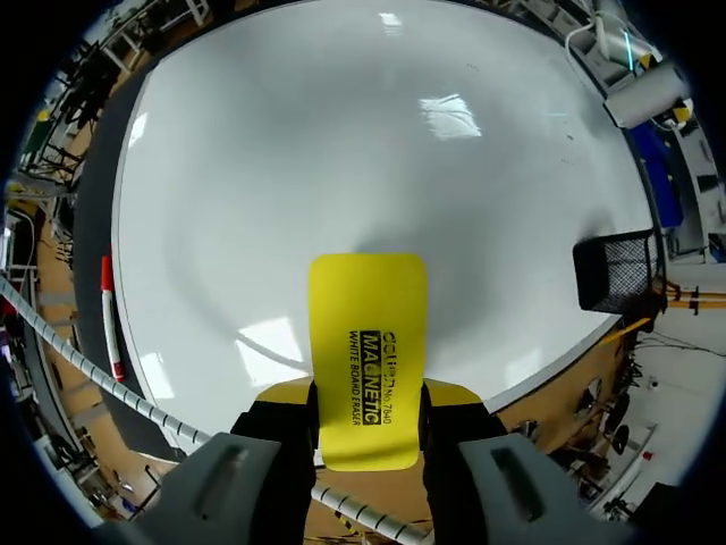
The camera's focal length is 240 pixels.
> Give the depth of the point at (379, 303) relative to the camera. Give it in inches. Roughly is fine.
~4 in
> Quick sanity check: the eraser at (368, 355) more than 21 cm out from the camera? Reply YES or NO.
NO
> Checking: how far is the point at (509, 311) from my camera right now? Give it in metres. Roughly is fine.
~0.17 m
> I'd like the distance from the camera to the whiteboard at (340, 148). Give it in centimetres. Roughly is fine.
~16 cm
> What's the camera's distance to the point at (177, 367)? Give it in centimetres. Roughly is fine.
~15 cm
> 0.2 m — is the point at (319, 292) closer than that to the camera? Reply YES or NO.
YES
